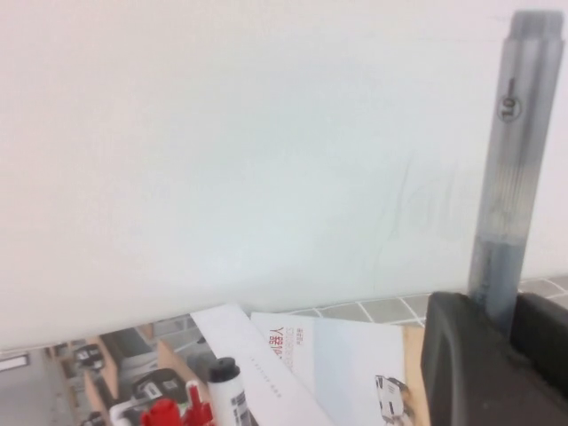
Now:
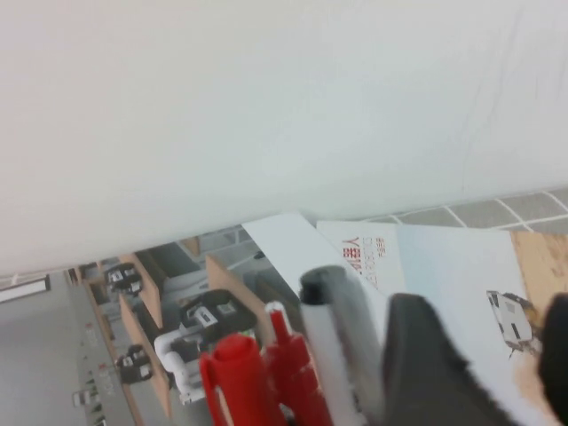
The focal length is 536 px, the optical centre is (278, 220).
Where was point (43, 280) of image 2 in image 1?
[24, 356]
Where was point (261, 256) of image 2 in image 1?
[202, 341]
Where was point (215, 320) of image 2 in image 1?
[160, 394]
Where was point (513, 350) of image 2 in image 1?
[386, 422]
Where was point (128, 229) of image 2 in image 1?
[95, 315]
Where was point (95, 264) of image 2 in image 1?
[66, 344]
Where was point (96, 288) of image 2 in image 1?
[66, 365]
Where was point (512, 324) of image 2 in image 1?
[390, 402]
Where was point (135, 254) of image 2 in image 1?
[100, 336]
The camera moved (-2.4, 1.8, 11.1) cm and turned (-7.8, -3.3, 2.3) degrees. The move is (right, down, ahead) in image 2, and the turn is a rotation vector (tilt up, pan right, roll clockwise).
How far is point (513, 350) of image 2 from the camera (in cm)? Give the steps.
In image 1: (386, 422)
Lens distortion: small
Without the rotation = (386, 422) rotated by (7.8, 3.3, -2.3) degrees = (420, 339)
Parallax in x = 420 - 513 = -93 px
Pixels from centre = 420 - 278 = 142 px
Depth = (focal length * move right - pixels from centre * move ahead) / parallax = (536 * (-2.4) - 142 * 11.1) / (-93) = (-1286.4 - 1576.2) / (-93) = -2862.6 / (-93) = 30.8 cm
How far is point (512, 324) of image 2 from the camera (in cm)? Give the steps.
In image 1: (390, 402)
Lens distortion: small
Without the rotation = (390, 402) rotated by (7.8, 3.3, -2.3) degrees = (424, 321)
Parallax in x = 424 - 512 = -88 px
Pixels from centre = 424 - 278 = 146 px
Depth = (focal length * move right - pixels from centre * move ahead) / parallax = (536 * (-2.4) - 146 * 11.1) / (-88) = (-1286.4 - 1620.6) / (-88) = -2907 / (-88) = 33.0 cm
